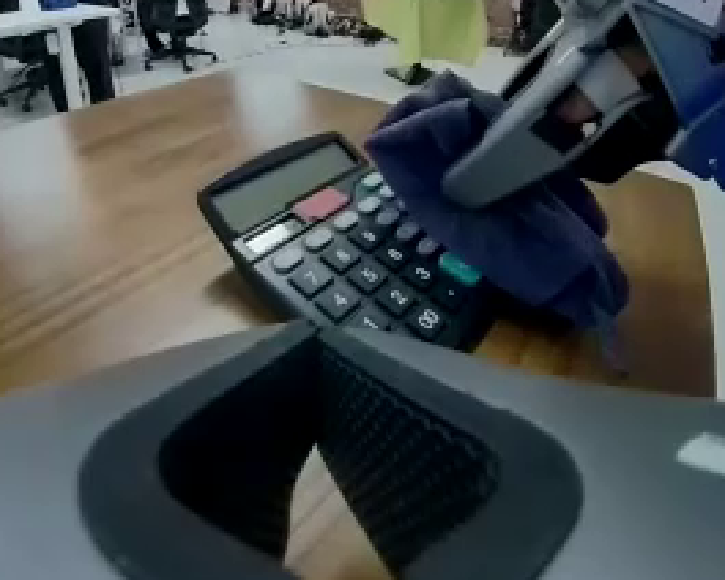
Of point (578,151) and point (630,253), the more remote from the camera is point (630,253).
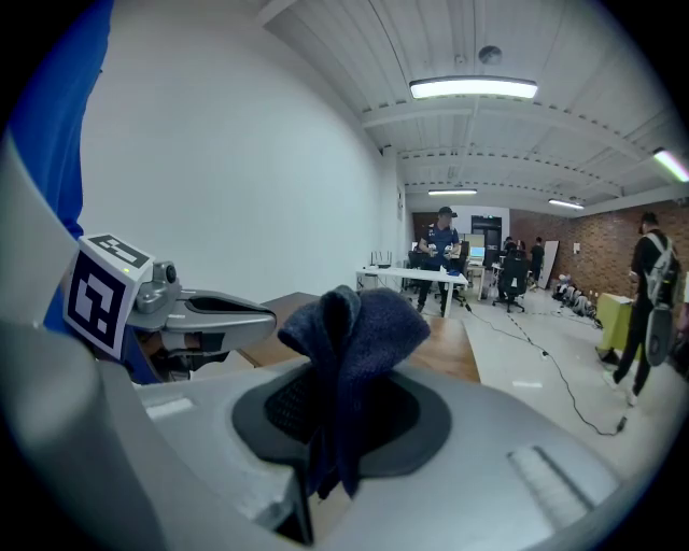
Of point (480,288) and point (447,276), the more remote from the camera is point (480,288).
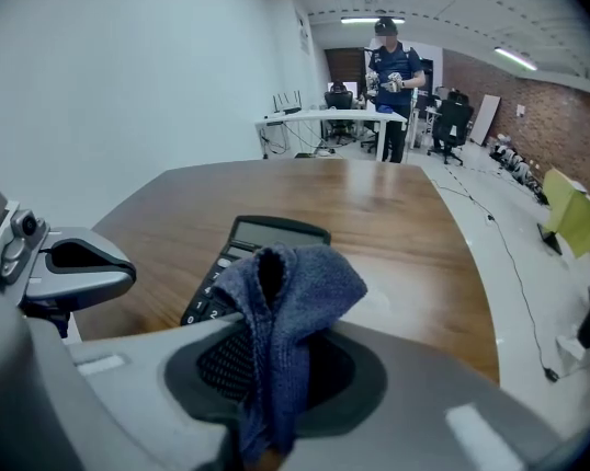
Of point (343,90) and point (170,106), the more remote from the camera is point (343,90).
